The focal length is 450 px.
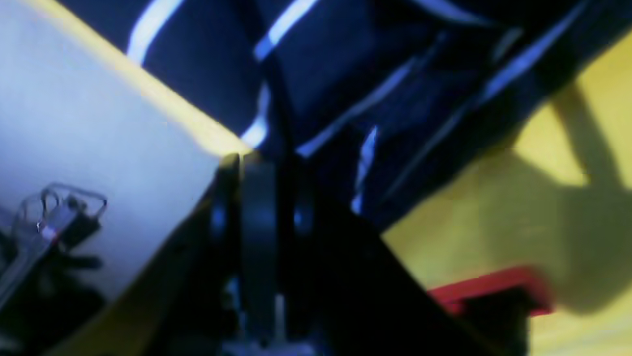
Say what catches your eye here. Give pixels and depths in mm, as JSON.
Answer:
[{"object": "red clamp", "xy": [482, 288], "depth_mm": 217}]

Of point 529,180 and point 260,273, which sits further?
point 529,180

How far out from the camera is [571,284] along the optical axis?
206 millimetres

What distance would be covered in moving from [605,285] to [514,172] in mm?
73

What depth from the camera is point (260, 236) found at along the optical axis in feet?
0.30

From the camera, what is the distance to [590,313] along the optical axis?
214mm

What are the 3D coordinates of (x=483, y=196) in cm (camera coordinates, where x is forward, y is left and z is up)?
(18.8, -6.7, -0.8)

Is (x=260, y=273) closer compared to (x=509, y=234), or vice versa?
(x=260, y=273)

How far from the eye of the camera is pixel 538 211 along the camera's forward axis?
18.6 centimetres

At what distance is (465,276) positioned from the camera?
0.22 metres

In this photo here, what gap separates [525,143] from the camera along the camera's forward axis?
17.0 cm

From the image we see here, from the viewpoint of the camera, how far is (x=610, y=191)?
0.17 metres

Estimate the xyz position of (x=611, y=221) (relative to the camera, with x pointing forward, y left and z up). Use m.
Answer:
(0.182, -0.112, -0.017)

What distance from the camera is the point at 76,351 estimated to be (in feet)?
0.18

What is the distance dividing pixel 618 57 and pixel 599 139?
29 mm

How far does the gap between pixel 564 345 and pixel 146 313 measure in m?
0.23

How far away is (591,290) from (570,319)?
22mm
